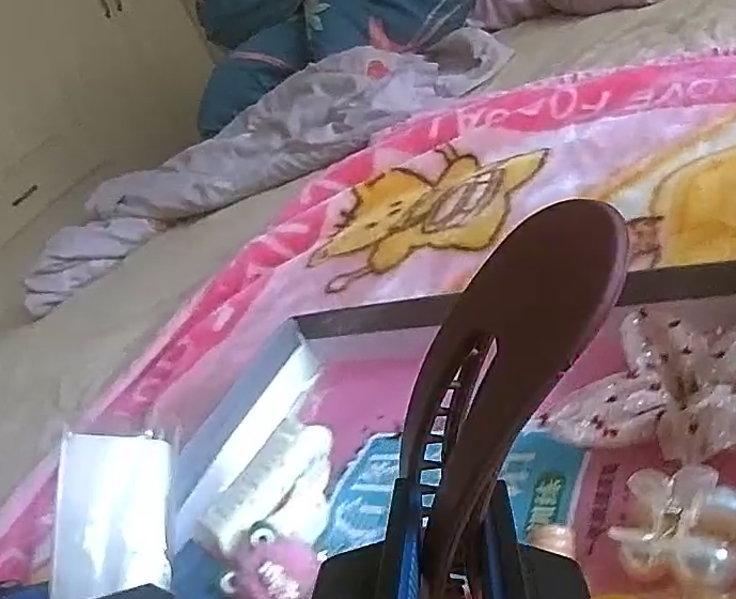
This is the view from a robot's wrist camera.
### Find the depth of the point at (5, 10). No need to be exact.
~2.1 meters

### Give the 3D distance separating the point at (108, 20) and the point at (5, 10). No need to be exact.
~0.5 meters

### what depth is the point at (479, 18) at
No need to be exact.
~1.2 meters

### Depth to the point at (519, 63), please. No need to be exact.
~0.9 meters

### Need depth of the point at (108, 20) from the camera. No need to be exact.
~2.5 meters

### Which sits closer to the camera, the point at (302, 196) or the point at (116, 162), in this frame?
the point at (302, 196)

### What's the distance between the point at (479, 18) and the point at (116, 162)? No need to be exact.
~1.8 meters

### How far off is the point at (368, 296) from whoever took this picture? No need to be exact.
~0.5 meters

